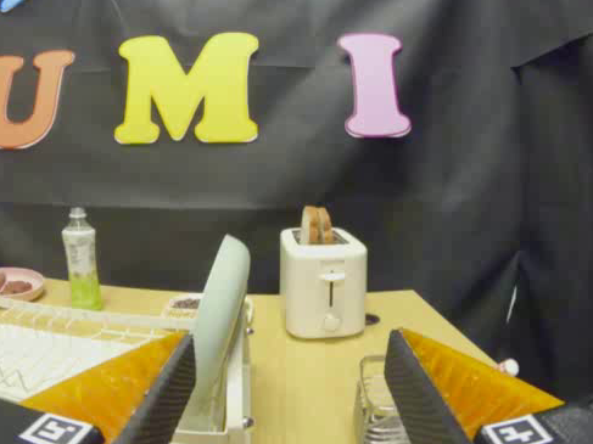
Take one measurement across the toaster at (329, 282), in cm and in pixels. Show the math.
Real size ≈ 12.3 cm
Edge pixels: (281, 282), (365, 282)
Size in pixels = 365 - 281 = 84 px
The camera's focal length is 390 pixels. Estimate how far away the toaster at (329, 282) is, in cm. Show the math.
Distance = focal length × real size / size in pixels = 390 × 12.3 / 84 = 57.1 cm
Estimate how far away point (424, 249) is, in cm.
94.8
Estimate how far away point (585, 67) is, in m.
0.669
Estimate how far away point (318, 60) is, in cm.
95.7
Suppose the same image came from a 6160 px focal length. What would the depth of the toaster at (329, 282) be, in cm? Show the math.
Distance = focal length × real size / size in pixels = 6160 × 12.3 / 84 = 902.0 cm
